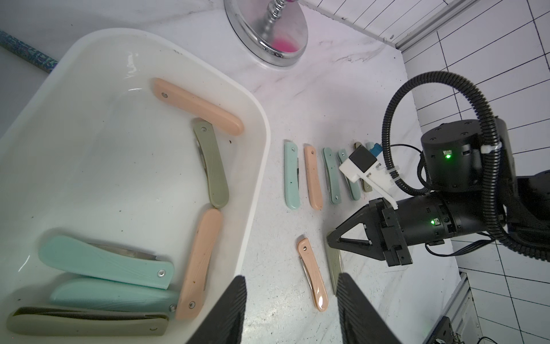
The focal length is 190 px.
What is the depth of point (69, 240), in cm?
15.3
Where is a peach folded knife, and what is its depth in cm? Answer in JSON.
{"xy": [312, 275], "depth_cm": 28.0}
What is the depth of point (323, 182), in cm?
33.9
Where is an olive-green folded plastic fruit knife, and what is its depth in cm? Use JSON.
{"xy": [334, 261], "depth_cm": 30.9}
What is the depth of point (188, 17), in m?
0.256
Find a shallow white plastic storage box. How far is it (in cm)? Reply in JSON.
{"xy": [261, 166], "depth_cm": 20.4}
